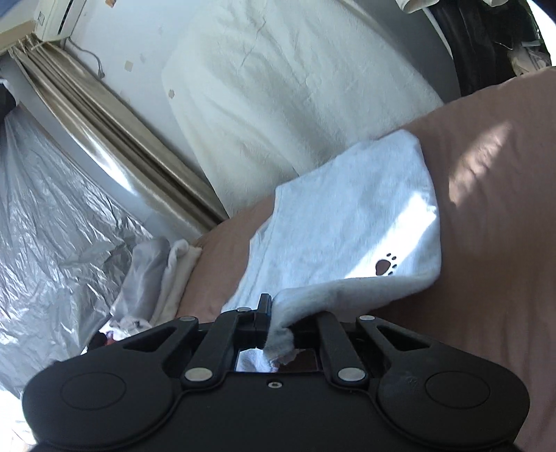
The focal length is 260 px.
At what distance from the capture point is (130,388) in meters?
0.045

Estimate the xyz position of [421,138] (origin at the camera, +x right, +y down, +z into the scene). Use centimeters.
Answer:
(25.4, -17.3, 36.0)

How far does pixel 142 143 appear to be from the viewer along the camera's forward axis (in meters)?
1.227

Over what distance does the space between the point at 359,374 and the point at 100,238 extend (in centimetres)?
132.8

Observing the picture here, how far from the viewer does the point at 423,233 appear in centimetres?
24.1

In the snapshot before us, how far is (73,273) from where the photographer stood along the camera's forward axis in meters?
0.866

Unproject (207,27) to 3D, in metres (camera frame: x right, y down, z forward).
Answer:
(-0.208, -0.662, 0.570)

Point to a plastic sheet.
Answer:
(52, 225)

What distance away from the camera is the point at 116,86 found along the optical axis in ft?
3.693

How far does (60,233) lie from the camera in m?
0.893

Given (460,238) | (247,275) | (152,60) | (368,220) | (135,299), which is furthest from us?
(152,60)

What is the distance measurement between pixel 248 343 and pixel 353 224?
0.275 metres

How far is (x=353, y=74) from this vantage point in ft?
1.759

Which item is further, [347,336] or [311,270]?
[311,270]

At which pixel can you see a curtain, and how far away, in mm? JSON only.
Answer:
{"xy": [115, 138], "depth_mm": 1123}

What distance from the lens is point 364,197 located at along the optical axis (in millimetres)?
345

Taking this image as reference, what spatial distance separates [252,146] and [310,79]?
29.3 cm

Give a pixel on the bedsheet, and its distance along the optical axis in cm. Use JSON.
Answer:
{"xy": [487, 243], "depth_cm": 18.8}

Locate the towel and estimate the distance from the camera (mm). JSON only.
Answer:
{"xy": [351, 215], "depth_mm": 345}

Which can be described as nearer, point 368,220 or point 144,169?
point 368,220

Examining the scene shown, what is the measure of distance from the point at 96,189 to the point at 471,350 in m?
1.509
